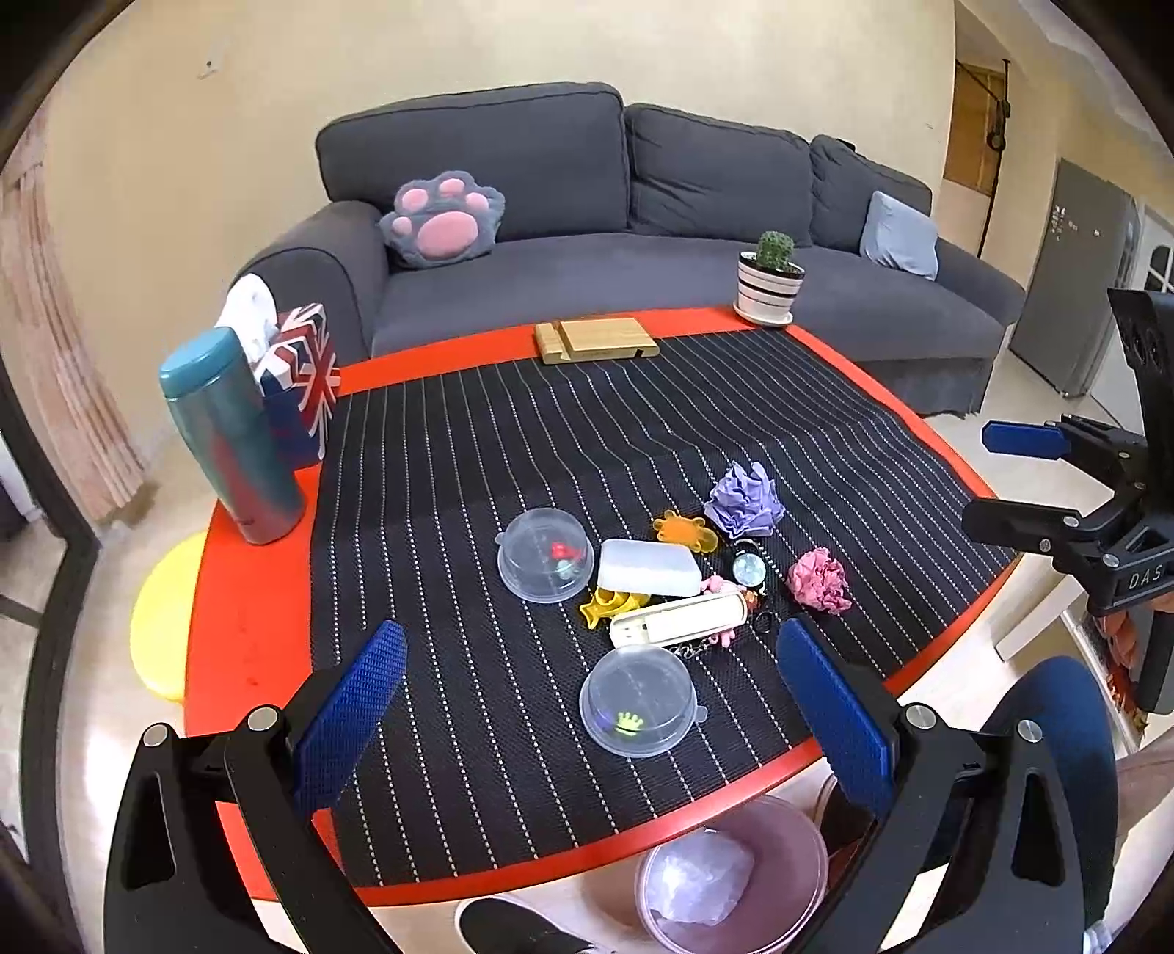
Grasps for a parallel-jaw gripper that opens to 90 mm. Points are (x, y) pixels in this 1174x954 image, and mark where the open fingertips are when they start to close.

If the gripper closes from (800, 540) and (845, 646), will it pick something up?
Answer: Yes

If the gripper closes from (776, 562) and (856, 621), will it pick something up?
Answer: Yes

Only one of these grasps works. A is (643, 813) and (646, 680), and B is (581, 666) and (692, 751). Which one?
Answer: B

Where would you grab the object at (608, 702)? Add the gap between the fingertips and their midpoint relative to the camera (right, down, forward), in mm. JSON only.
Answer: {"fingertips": [[564, 682], [721, 735]], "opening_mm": 86, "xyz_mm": [25, 108, 210]}

